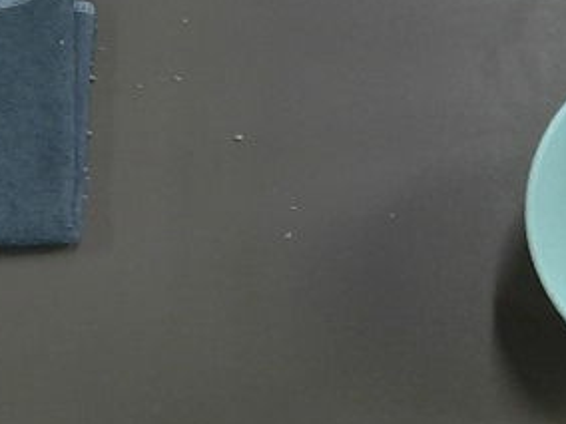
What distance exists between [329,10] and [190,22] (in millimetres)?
66

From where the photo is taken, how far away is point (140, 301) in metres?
0.415

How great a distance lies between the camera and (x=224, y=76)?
1.433ft

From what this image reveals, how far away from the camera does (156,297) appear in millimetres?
414

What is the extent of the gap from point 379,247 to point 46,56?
0.179 metres

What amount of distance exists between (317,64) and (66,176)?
12.5 centimetres

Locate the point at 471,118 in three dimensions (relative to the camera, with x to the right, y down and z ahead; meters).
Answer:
(0.085, -0.042, 0.412)

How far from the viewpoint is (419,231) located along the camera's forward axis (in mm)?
402

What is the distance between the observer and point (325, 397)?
0.390 meters

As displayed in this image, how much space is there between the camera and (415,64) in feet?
1.388

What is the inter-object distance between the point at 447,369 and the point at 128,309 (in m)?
0.143

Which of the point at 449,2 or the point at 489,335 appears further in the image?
the point at 449,2

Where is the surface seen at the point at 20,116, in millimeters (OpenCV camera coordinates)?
(-120, -43, 437)

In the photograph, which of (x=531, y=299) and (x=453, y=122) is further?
(x=453, y=122)

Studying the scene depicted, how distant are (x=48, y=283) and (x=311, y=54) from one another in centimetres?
15.9

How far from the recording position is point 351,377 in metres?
0.390

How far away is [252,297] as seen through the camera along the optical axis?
407 millimetres

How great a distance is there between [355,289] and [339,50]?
0.113m

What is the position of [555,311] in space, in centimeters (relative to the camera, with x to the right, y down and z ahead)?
(11.6, 4.2, 38.3)

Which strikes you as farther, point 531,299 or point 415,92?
point 415,92

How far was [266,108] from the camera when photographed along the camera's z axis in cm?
42.9
